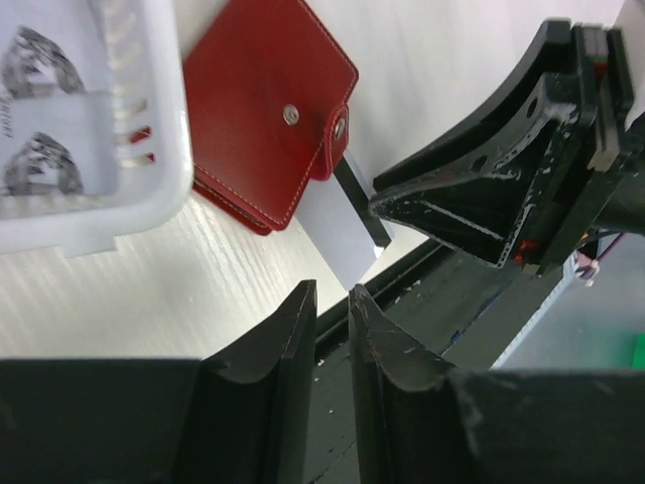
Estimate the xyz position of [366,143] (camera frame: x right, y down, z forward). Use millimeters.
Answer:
(24, -60, 240)

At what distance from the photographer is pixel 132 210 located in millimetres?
126

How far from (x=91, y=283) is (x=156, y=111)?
7.4cm

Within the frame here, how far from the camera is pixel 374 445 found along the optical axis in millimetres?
61

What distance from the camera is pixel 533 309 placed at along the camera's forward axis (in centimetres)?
38.5

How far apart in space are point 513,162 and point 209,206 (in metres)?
0.133

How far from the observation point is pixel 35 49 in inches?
5.25

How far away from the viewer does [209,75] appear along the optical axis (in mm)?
163

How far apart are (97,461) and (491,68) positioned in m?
0.362

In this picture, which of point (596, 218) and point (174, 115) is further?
point (596, 218)

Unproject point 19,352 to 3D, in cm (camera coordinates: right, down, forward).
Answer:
(-11.3, 4.0, 14.2)

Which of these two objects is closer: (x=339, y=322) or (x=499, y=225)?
(x=499, y=225)

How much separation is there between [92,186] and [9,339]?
0.204 ft

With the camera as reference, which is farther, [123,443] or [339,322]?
[339,322]

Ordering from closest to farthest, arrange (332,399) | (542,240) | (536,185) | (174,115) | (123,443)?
(123,443)
(174,115)
(536,185)
(542,240)
(332,399)

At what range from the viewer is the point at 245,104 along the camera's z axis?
0.173 m

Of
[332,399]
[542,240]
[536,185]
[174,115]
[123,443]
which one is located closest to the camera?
[123,443]

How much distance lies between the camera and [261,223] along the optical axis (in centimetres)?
18.9

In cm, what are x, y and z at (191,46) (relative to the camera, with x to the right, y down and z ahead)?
(-5.9, -8.6, 17.1)

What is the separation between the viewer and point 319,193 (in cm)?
22.1

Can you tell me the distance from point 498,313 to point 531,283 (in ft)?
0.209

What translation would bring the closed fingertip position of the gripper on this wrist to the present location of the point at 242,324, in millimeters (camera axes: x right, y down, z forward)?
(-44, 22, 48)

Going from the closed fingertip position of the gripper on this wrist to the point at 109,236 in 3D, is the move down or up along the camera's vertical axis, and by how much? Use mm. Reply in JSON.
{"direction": "up", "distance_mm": 21}

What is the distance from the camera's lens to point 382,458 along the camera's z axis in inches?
2.40

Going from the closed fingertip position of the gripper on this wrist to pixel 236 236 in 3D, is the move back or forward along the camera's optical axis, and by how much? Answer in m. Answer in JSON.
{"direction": "forward", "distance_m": 0.042}

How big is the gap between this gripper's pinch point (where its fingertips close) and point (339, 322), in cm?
9.5

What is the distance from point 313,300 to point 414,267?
0.168 m
